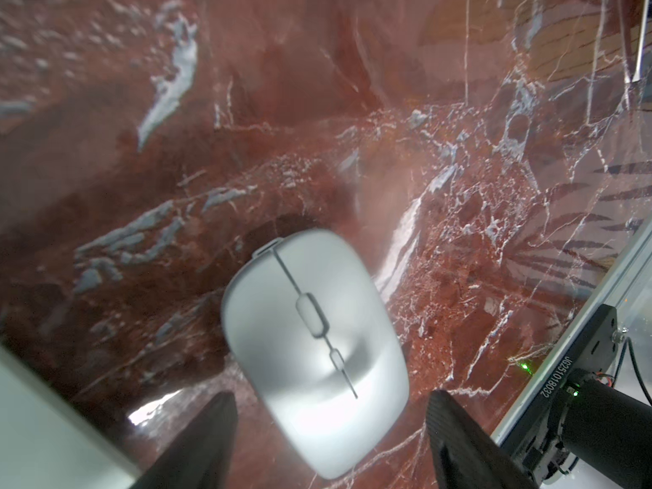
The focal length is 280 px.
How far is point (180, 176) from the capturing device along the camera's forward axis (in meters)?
0.090

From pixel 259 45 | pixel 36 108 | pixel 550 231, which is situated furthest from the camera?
pixel 550 231

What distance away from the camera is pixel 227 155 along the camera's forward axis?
9.5cm

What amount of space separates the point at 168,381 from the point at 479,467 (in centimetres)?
9.7

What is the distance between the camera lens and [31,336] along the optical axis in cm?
8.0

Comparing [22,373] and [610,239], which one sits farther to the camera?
[610,239]

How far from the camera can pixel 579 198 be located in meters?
0.220

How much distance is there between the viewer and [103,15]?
7.5 cm

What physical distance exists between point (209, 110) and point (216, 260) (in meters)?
0.046

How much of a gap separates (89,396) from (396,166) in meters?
0.138

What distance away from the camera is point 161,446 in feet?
0.337

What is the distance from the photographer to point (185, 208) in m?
0.093

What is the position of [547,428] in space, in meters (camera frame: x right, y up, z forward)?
(0.190, -0.148, 0.240)

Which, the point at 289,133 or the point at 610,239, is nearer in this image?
the point at 289,133

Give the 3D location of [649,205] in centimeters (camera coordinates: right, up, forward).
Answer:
(34.9, 4.0, 29.8)

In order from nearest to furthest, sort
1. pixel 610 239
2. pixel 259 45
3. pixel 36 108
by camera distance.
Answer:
1. pixel 36 108
2. pixel 259 45
3. pixel 610 239

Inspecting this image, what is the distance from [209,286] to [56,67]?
69mm

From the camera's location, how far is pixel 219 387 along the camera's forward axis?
10.9 cm

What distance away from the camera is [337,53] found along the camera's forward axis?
0.349 feet

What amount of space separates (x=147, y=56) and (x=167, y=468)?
3.93 inches

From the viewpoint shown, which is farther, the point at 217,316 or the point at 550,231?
the point at 550,231

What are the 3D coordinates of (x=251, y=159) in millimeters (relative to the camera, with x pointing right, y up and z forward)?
(-26, 28, 99)

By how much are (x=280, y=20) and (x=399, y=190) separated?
7.8 cm
